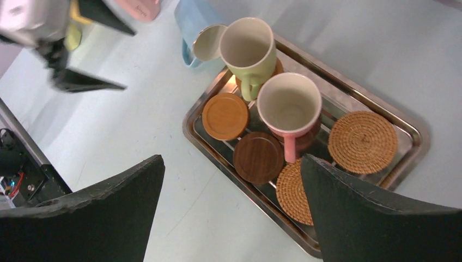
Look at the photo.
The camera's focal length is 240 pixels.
Judging by the camera image, is 'the gripper is not to the right of the pink cup seen at (289,100)' true or false?
=> true
Sweeping upward from the bottom border of the picture, would the pink cup seen at (289,100) be reached before the blue cup seen at (196,16)?
=> yes
Suppose the blue cup seen at (196,16) leans over sideways onto the pink cup seen at (289,100). Which side of the blue cup seen at (196,16) should be propped, left or right, camera's view?
=> right
